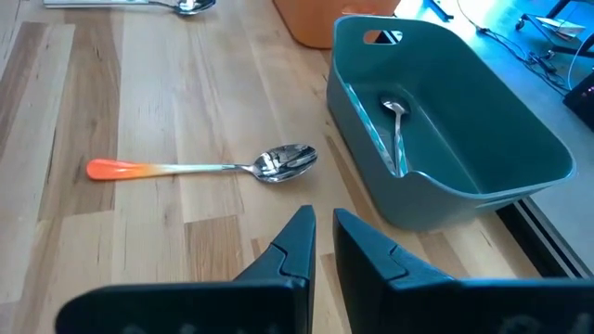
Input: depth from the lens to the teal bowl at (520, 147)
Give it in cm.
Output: I'd say 25.6 centimeters.
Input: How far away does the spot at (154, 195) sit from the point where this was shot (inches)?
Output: It's roughly 8.7 inches from the lens.
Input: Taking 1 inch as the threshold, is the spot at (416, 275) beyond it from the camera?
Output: Yes.
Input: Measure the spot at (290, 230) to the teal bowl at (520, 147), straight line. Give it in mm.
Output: Best guess: 259 millimeters.
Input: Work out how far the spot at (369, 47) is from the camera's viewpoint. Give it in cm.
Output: I'd say 31.1 centimeters.
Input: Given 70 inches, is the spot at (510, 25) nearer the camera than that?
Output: No.
